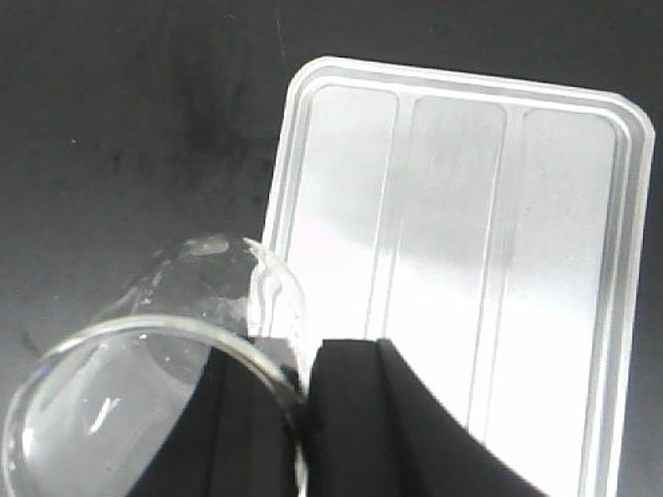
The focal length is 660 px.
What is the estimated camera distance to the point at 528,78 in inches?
11.01

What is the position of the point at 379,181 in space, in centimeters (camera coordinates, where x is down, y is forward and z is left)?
(-2.8, 27.5, -2.0)

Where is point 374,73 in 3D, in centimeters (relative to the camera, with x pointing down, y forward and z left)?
(-7.4, 27.9, -1.8)

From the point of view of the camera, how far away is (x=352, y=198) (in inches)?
10.82

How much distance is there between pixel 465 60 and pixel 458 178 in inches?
2.05

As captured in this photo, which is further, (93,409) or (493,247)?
(493,247)

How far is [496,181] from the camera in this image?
0.273 meters

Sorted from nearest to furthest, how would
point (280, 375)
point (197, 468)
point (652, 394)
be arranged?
point (197, 468), point (280, 375), point (652, 394)

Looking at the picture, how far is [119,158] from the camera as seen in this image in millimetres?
287

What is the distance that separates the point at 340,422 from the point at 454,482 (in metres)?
0.022

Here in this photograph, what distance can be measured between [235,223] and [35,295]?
0.092m

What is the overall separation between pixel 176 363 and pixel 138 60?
0.573 feet

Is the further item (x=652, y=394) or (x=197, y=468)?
(x=652, y=394)

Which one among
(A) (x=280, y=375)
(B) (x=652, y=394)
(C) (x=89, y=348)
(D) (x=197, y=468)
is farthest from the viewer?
(B) (x=652, y=394)

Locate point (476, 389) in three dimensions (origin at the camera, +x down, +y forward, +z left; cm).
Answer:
(5.5, 26.6, -5.6)

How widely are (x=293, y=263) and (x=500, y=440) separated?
0.343 ft

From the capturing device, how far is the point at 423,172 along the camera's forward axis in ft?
0.901

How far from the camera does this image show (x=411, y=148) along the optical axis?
0.276 meters

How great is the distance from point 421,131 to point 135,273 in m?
0.135

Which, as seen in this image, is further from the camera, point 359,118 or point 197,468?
point 359,118

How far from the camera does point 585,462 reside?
26.2 centimetres

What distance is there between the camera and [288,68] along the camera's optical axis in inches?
11.33

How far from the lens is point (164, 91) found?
0.948 ft
